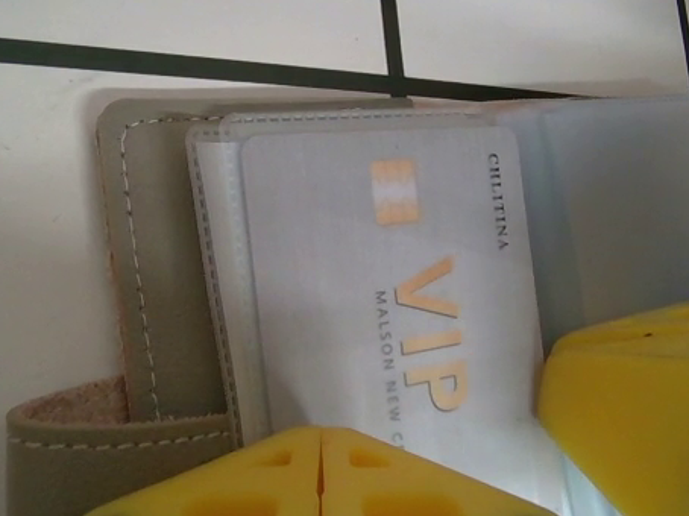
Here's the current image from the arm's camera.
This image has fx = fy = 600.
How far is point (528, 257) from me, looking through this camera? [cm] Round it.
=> About 12 cm
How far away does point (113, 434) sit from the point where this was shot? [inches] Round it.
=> About 3 in
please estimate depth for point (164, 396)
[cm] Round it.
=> About 9 cm
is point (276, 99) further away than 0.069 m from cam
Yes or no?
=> Yes
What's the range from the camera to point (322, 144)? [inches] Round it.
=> About 4 in
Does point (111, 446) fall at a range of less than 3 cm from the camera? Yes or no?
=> No
